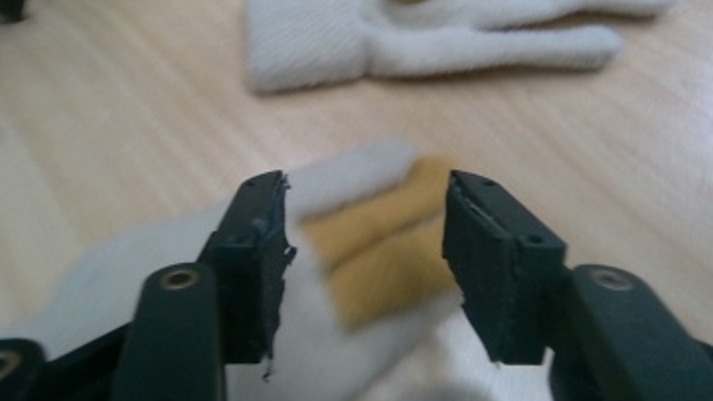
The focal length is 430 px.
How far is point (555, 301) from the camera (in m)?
0.07
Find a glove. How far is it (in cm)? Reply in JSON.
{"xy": [334, 34], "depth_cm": 18.9}
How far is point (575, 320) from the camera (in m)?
0.06
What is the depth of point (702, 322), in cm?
13.1
